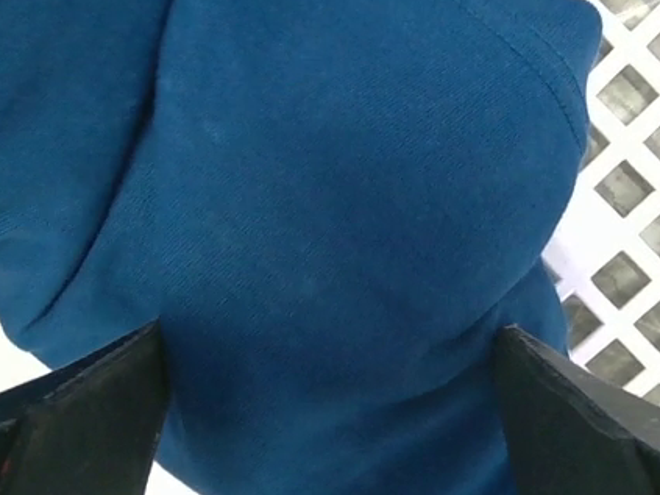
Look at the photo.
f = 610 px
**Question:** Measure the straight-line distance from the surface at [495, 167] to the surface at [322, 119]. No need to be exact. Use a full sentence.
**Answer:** The vector from the surface at [495, 167] to the surface at [322, 119] has a length of 0.04 m.

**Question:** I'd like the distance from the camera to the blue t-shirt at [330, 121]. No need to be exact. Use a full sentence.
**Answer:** The distance between the lens and the blue t-shirt at [330, 121] is 0.12 m.

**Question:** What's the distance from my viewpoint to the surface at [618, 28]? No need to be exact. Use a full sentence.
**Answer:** Looking through the camera, the surface at [618, 28] is about 0.18 m away.

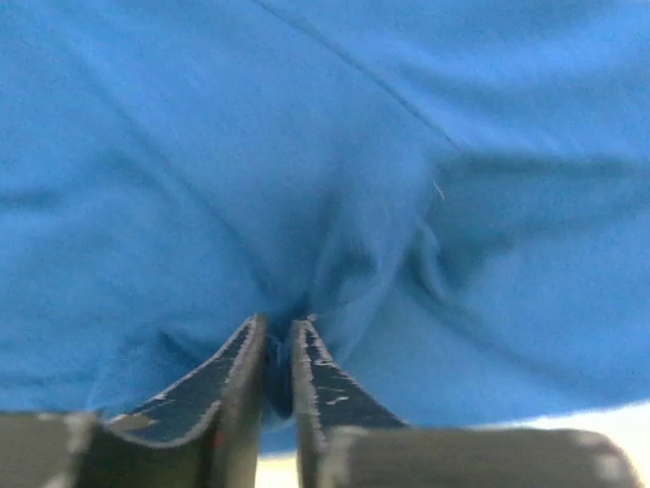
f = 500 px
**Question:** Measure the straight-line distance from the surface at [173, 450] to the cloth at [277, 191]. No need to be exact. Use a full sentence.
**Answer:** The vector from the surface at [173, 450] to the cloth at [277, 191] has a length of 0.16 m.

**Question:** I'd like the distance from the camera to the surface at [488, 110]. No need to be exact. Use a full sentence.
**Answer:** The distance between the lens and the surface at [488, 110] is 0.22 m.

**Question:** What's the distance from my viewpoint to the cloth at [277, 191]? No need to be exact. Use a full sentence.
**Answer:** Looking through the camera, the cloth at [277, 191] is about 0.20 m away.

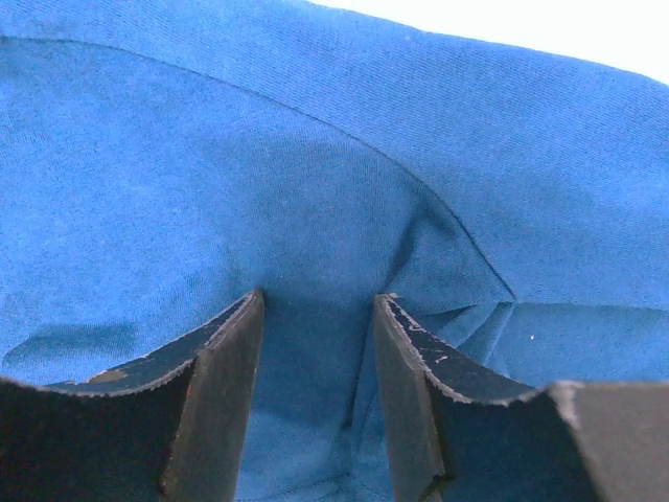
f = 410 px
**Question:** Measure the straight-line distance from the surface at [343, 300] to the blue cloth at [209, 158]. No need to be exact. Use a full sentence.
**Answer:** The vector from the surface at [343, 300] to the blue cloth at [209, 158] has a length of 0.07 m.

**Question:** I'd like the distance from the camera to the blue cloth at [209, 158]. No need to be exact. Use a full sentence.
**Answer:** The distance between the lens and the blue cloth at [209, 158] is 0.13 m.

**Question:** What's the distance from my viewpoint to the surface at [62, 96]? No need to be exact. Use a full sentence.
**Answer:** Looking through the camera, the surface at [62, 96] is about 0.12 m away.

